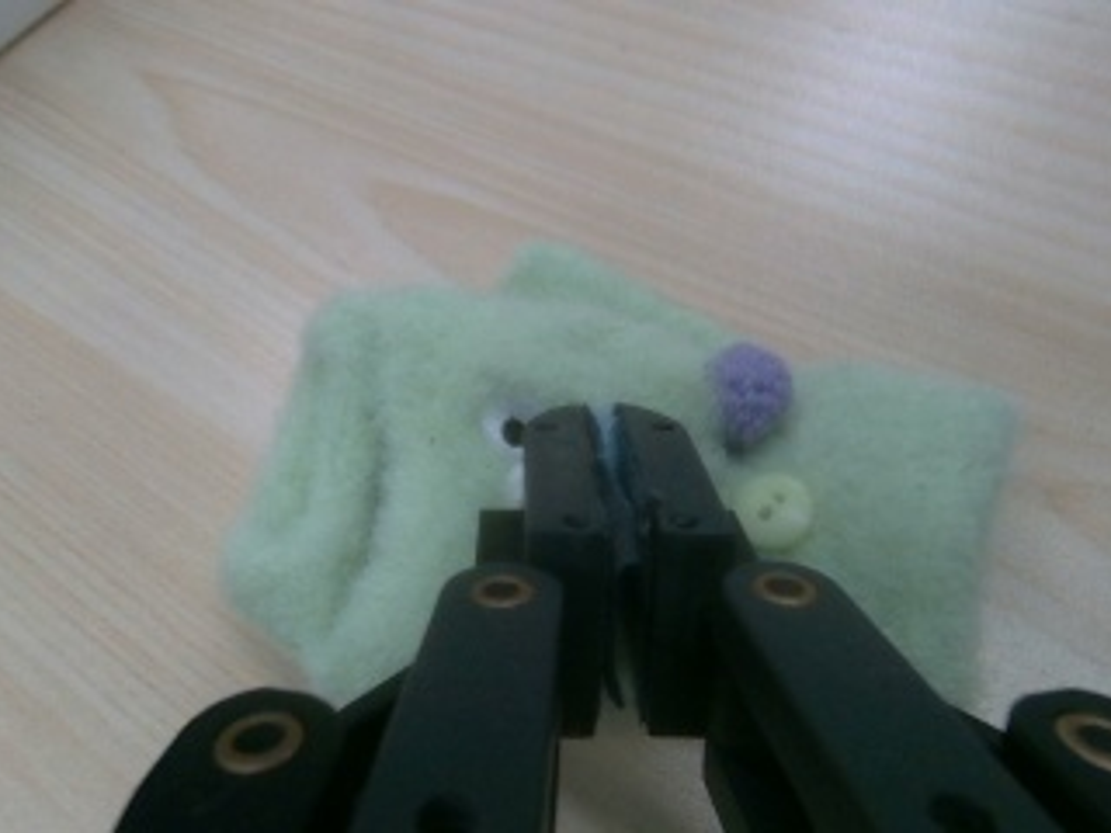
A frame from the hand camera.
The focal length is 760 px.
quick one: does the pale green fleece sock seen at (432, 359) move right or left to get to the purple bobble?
Right.

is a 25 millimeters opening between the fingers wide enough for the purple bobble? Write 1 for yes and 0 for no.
1

